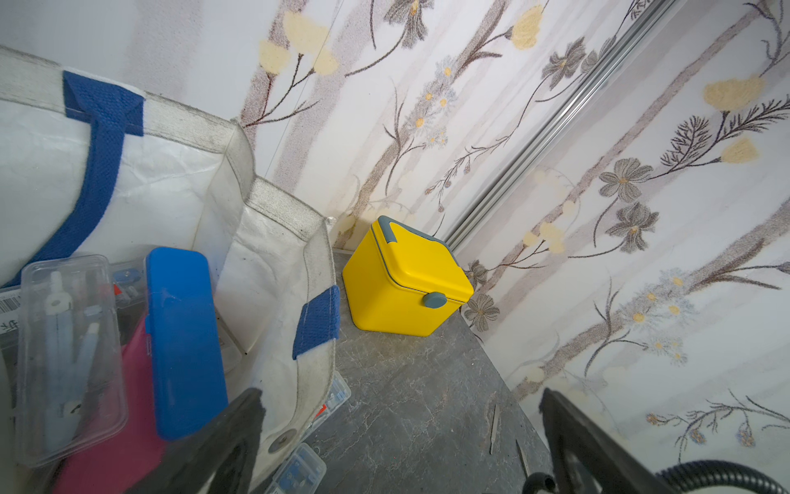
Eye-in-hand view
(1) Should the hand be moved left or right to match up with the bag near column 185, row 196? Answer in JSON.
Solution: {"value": "left"}
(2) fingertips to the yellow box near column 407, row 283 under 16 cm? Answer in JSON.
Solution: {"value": false}
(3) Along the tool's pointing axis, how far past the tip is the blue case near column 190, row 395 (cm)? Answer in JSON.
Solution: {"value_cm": 8.1}
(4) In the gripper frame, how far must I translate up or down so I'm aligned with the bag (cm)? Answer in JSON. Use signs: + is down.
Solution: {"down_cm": -1.0}
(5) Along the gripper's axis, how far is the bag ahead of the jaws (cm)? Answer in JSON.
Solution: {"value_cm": 18.5}
